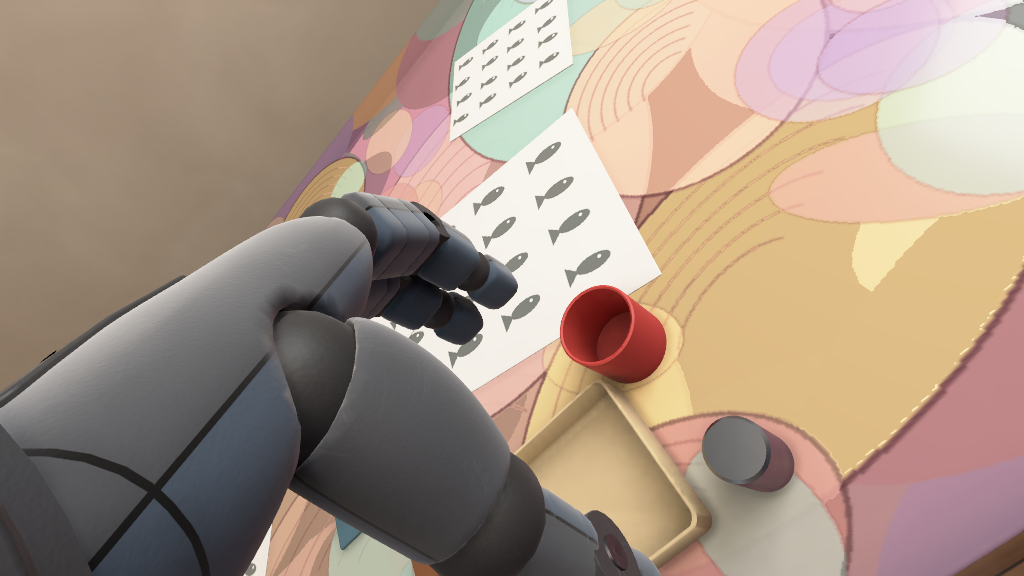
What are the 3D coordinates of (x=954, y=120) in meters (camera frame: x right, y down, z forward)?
(0.308, -0.117, 0.349)

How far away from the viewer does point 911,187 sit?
350 millimetres

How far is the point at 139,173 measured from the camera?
53.12 inches

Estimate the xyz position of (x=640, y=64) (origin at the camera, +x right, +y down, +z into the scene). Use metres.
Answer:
(0.145, -0.252, 0.564)

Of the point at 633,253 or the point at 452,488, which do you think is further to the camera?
the point at 633,253

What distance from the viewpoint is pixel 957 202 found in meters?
0.330

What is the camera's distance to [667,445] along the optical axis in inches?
15.37

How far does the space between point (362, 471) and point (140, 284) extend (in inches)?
72.78

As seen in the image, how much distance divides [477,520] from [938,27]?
501 mm

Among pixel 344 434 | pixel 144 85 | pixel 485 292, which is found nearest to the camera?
pixel 344 434

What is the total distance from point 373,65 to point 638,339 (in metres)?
1.324

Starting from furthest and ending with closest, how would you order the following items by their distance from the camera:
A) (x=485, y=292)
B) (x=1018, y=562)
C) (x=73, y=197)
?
(x=73, y=197)
(x=1018, y=562)
(x=485, y=292)

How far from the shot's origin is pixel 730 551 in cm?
33.8

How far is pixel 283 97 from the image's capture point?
54.17 inches

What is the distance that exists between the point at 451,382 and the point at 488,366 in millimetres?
464

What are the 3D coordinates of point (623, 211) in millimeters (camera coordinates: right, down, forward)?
(111, -76, 500)

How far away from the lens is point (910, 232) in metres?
0.340

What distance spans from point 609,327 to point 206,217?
1.459 m

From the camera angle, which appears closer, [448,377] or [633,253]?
[448,377]

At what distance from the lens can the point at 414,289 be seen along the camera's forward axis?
0.161 m

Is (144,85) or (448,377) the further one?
(144,85)

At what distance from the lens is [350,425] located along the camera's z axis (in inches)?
2.65

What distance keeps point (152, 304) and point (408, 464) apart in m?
0.040
